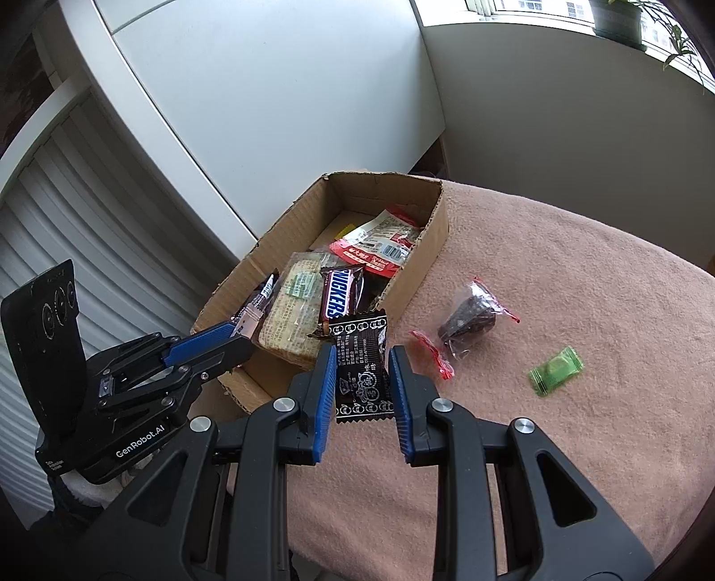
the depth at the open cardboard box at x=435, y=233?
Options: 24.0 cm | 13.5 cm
24.0 cm
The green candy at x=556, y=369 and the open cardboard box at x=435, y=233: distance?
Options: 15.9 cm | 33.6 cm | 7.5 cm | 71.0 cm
15.9 cm
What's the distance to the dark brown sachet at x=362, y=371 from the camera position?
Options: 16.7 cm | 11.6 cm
11.6 cm
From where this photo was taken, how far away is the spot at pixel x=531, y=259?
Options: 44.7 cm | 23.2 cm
23.2 cm
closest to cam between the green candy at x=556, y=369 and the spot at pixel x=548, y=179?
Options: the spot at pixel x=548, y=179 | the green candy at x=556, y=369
the green candy at x=556, y=369
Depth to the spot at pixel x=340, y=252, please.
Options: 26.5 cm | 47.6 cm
26.5 cm
